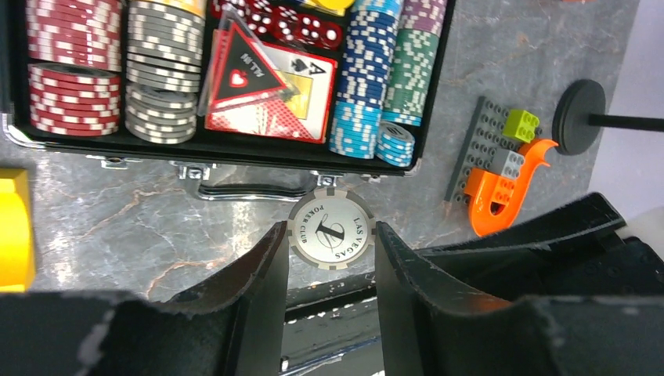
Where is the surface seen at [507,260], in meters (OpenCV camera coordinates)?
(0.089, 0.037, 0.176)

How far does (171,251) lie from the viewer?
0.881ft

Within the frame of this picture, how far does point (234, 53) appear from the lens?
21.6 centimetres

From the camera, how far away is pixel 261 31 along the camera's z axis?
23.2cm

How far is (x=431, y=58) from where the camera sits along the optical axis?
282 millimetres

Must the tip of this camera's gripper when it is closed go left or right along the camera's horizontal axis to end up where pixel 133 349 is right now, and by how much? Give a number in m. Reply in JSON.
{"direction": "left", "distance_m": 0.020}

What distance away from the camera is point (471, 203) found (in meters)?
0.40

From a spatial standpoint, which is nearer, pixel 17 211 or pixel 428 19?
pixel 17 211

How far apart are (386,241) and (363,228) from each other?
0.106 ft

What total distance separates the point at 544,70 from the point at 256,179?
39.4 cm

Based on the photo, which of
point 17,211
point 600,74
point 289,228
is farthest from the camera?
point 600,74

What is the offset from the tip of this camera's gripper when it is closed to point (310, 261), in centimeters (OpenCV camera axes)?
(-1.0, 1.4, 0.1)

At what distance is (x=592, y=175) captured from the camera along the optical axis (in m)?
0.59

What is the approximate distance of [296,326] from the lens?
348 mm

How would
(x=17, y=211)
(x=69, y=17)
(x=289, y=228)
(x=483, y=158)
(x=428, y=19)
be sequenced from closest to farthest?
(x=289, y=228) → (x=69, y=17) → (x=17, y=211) → (x=428, y=19) → (x=483, y=158)

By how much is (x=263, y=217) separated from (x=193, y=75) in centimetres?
13.4

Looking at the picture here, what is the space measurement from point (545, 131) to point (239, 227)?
16.95 inches

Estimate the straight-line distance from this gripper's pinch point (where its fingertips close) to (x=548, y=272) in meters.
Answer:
0.13

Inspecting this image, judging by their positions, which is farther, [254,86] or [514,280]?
[254,86]

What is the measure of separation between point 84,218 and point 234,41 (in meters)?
0.16

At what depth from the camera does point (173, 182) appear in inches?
10.04

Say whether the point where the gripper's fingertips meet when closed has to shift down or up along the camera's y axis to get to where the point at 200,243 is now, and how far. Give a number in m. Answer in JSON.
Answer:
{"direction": "down", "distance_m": 0.026}

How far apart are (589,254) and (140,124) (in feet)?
0.85

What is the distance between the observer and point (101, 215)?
0.24 meters

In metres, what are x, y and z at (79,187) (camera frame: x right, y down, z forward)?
(-0.175, -0.001, 0.227)

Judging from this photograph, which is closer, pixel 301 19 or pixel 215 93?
pixel 215 93

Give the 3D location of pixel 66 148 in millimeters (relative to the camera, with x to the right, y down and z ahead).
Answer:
(-153, -23, 190)
